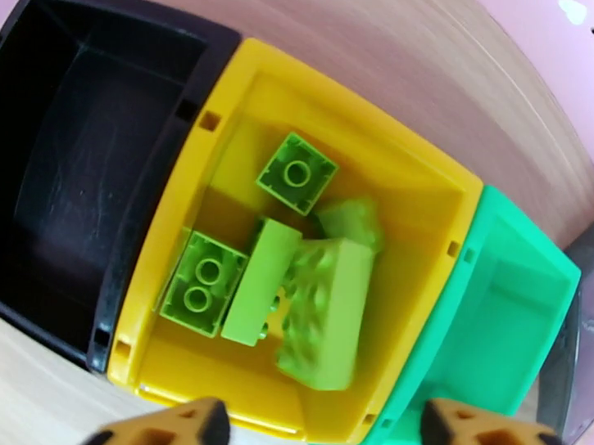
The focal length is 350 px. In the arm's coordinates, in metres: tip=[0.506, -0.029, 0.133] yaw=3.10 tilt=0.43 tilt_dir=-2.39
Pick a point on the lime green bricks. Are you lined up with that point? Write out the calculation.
Lime green bricks: pixel (320, 312)
Spot straight below the gripper: (272, 315)
Error right in the picture ≈ 0.017 m
Error up in the picture ≈ 0.010 m
Picture right, in the arm's axes = (cos(yaw), sin(yaw)) = (cos(3.10), sin(3.10)) = (-0.999, 0.042)
Picture up, in the arm's axes = (-sin(yaw), cos(yaw)) = (-0.042, -0.999)
Move = error right × picture right + error up × picture up = 0.017 × (-0.999, 0.042) + 0.010 × (-0.042, -0.999) = (-0.017, -0.009) m
New position = tip + move = (0.506, -0.029) + (-0.017, -0.009) = (0.489, -0.038) m
Distance to move = √((-0.017)² + (-0.009)²) = 0.019 m
Lined up (within 0.02 m)? 0.019 < 0.02, so yes
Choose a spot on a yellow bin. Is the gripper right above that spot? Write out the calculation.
Yellow bin: pixel (410, 204)
Spot straight below the gripper: (272, 315)
Error right in the picture ≈ 0.074 m
Error up in the picture ≈ 0.056 m
Picture right, in the arm's axes = (cos(yaw), sin(yaw)) = (cos(3.10), sin(3.10)) = (-0.999, 0.042)
Picture up, in the arm's axes = (-sin(yaw), cos(yaw)) = (-0.042, -0.999)
Move = error right × picture right + error up × picture up = 0.074 × (-0.999, 0.042) + 0.056 × (-0.042, -0.999) = (-0.076, -0.053) m
New position = tip + move = (0.506, -0.029) + (-0.076, -0.053) = (0.430, -0.082) m
Distance to move = √((-0.076)² + (-0.053)²) = 0.093 m
Lined up (within 0.02 m)? 0.093 ≥ 0.02, so no
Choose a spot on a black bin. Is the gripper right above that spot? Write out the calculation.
Black bin: pixel (82, 156)
Spot straight below the gripper: (272, 315)
Error right in the picture ≈ -0.109 m
Error up in the picture ≈ 0.088 m
Picture right, in the arm's axes = (cos(yaw), sin(yaw)) = (cos(3.10), sin(3.10)) = (-0.999, 0.042)
Picture up, in the arm's axes = (-sin(yaw), cos(yaw)) = (-0.042, -0.999)
Move = error right × picture right + error up × picture up = -0.109 × (-0.999, 0.042) + 0.088 × (-0.042, -0.999) = (0.105, -0.092) m
New position = tip + move = (0.506, -0.029) + (0.105, -0.092) = (0.611, -0.121) m
Distance to move = √(0.105² + (-0.092)²) = 0.140 m
Lined up (within 0.02 m)? 0.140 ≥ 0.02, so no
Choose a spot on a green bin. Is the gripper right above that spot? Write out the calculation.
Green bin: pixel (515, 295)
Spot straight below the gripper: (272, 315)
Error right in the picture ≈ 0.178 m
Error up in the picture ≈ -0.010 m, after correcting for the viewing angle (in raw pixels, the point is above the landing spot)
Picture right, in the arm's axes = (cos(yaw), sin(yaw)) = (cos(3.10), sin(3.10)) = (-0.999, 0.042)
Picture up, in the arm's axes = (-sin(yaw), cos(yaw)) = (-0.042, -0.999)
Move = error right × picture right + error up × picture up = 0.178 × (-0.999, 0.042) + (-0.010) × (-0.042, -0.999) = (-0.177, 0.017) m
New position = tip + move = (0.506, -0.029) + (-0.177, 0.017) = (0.329, -0.012) m
Distance to move = √((-0.177)² + 0.017²) = 0.178 m
Lined up (within 0.02 m)? 0.178 ≥ 0.02, so no
